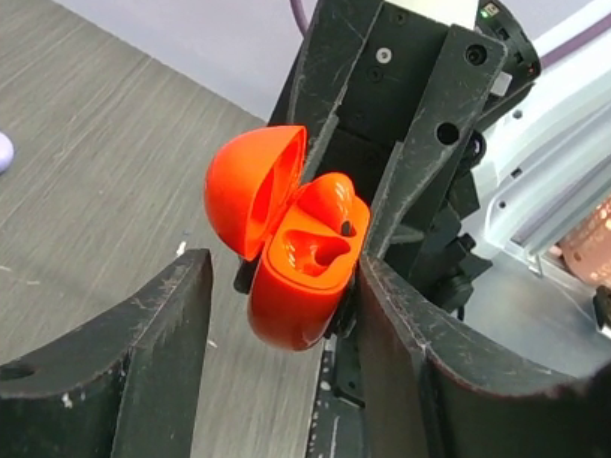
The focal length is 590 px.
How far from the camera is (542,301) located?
78.9 cm

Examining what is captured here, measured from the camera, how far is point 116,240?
1.625ft

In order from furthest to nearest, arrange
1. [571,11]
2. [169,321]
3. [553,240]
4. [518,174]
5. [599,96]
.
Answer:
[553,240]
[571,11]
[518,174]
[599,96]
[169,321]

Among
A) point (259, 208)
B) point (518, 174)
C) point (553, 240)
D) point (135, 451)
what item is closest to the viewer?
point (135, 451)

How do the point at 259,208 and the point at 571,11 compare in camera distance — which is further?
the point at 571,11

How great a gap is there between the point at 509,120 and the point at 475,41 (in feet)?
0.53

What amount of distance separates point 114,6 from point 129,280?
0.42 meters

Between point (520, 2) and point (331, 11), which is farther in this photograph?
point (520, 2)

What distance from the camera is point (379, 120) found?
22.0cm

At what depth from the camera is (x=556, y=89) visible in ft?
1.16

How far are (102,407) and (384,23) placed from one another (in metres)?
0.19

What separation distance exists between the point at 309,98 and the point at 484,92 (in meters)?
0.06

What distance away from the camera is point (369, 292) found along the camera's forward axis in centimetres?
12.4

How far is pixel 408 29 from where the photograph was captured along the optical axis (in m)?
0.21

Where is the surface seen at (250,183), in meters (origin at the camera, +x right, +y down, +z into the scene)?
(-0.011, -0.010, 0.121)

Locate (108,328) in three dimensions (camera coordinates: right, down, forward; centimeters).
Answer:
(-3.1, 1.6, 9.3)

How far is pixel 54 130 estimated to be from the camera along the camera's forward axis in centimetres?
54.4

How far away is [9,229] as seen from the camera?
447mm

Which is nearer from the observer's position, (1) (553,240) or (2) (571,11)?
(2) (571,11)

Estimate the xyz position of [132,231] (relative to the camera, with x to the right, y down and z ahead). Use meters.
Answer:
(-0.152, 0.002, 0.512)

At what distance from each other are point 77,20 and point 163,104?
16.0 centimetres

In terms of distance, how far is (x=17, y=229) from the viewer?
45.1 centimetres
